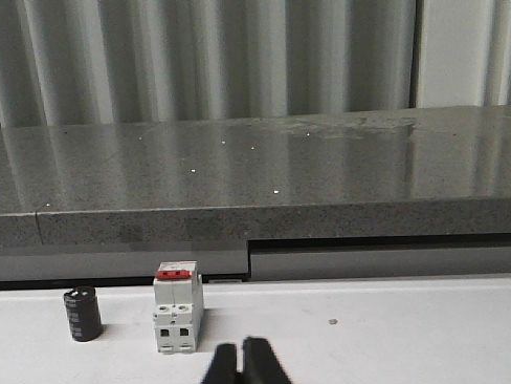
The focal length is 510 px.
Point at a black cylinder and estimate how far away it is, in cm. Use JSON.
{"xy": [81, 303], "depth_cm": 48.3}
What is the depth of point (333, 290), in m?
0.561
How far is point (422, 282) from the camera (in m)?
0.566
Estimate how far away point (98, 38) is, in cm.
105.9
